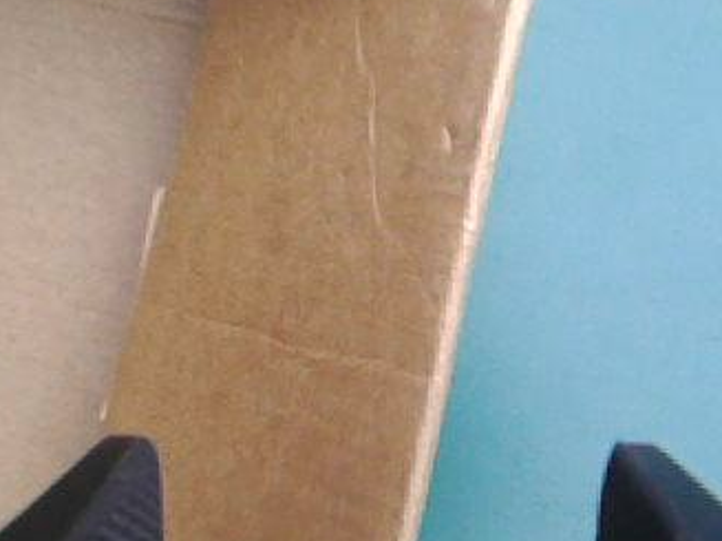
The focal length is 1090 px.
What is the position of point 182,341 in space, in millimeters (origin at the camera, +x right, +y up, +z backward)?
(-41, -16, -249)

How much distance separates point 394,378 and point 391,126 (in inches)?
1.90

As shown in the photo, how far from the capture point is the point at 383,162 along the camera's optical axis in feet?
0.677

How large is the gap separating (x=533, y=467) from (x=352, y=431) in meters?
0.110

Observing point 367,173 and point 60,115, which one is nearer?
point 367,173

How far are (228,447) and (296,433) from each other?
23 mm

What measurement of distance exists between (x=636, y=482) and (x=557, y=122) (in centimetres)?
20.1

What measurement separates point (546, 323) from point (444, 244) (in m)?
0.113

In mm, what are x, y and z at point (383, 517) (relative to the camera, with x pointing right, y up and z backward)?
(4, -42, -188)

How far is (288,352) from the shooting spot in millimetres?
217

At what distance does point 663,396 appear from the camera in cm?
29.4

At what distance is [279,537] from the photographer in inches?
8.17

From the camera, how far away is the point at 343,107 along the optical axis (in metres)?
0.219

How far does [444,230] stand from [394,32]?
45 mm

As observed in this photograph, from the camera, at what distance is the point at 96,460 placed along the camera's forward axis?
4.36 inches

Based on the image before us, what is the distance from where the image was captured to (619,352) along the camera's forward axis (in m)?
0.295

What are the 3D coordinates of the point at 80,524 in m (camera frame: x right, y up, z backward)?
(-0.025, -0.022, -0.097)

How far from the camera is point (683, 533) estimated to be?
98mm

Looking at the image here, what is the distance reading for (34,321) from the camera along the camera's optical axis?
0.294 meters

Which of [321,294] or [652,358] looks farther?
[652,358]
